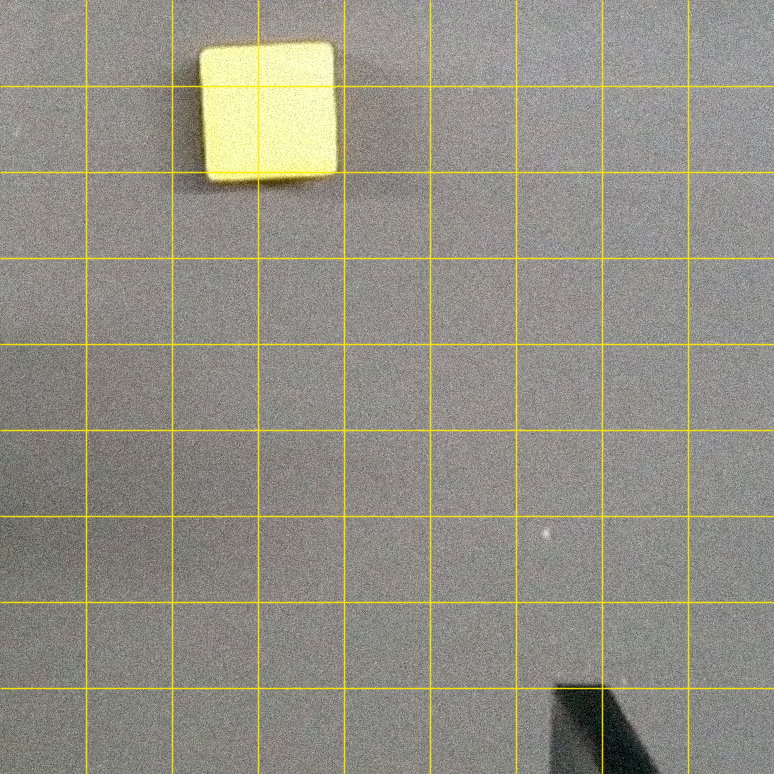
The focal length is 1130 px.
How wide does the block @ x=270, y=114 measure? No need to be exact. 53 millimetres
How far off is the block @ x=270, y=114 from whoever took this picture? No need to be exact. 425 millimetres
